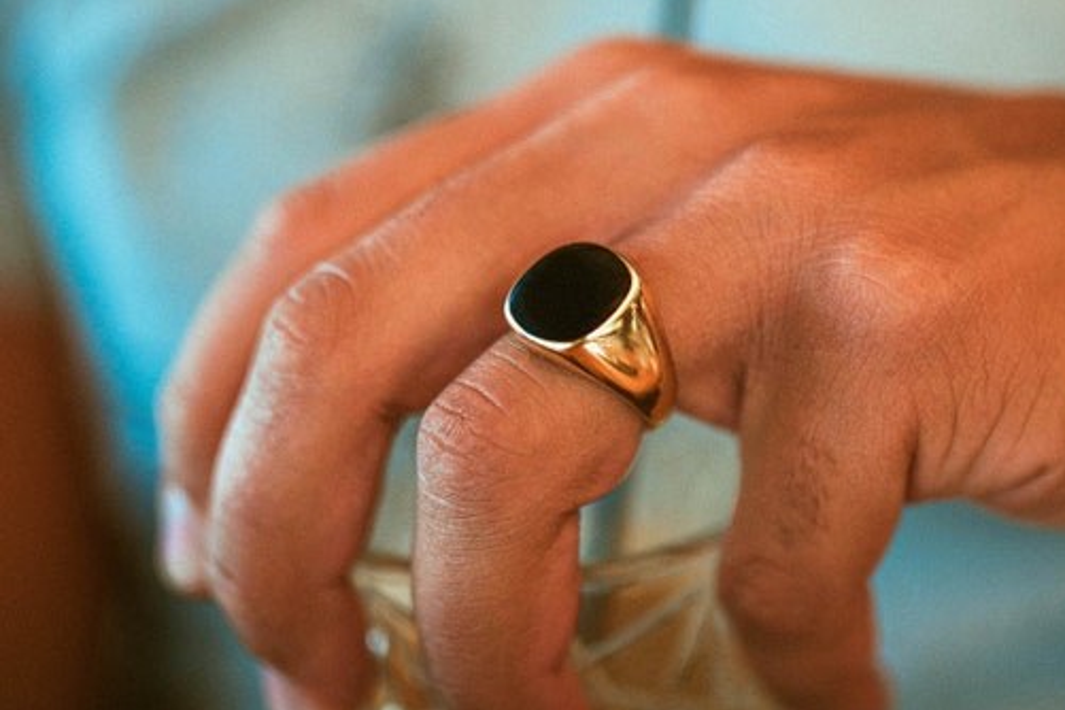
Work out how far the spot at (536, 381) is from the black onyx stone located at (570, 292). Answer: About 1.1 centimetres
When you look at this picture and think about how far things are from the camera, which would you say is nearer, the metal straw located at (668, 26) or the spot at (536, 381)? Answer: The spot at (536, 381)
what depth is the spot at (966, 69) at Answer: About 39.3 centimetres
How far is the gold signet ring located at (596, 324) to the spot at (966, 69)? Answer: About 17.0 centimetres
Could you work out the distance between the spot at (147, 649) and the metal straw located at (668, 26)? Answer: About 18.7 centimetres
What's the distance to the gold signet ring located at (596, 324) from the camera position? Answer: About 24.4 centimetres
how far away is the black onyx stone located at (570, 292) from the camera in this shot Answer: About 24.7 centimetres
